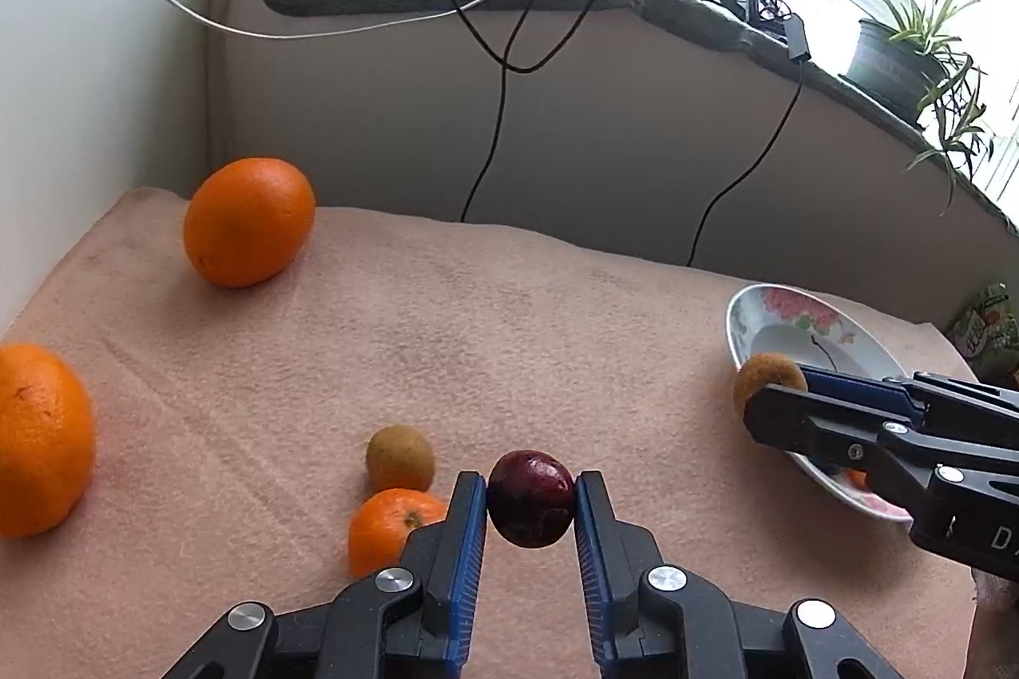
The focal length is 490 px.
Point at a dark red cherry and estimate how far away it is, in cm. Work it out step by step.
Pixel: (530, 498)
Opposite edges: (531, 450), (531, 549)
Span in the image = 549 - 450 = 99 px
Physical span: about 2.4 cm
Depth = focal length * physical span / span in the image = 490 * 2.4 / 99 = 11.9 cm
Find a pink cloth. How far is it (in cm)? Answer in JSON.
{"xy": [541, 325], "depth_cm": 25.4}
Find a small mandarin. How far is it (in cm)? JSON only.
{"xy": [389, 530], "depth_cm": 13.2}
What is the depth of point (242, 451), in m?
0.16
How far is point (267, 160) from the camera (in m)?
0.21
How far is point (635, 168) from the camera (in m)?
0.43
